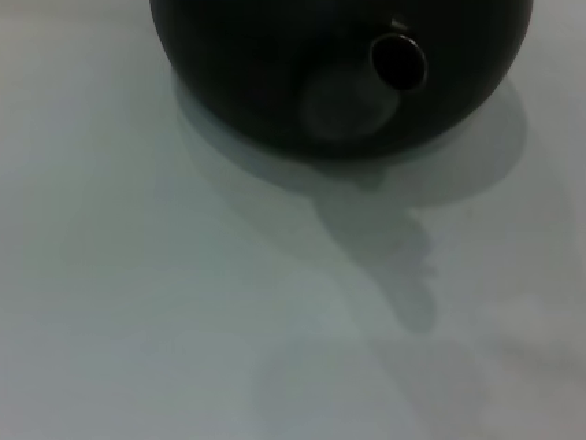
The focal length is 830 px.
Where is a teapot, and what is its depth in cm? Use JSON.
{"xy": [333, 36], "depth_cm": 22.6}
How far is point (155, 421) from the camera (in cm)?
21.2
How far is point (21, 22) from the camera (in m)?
0.308
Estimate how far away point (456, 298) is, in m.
0.249
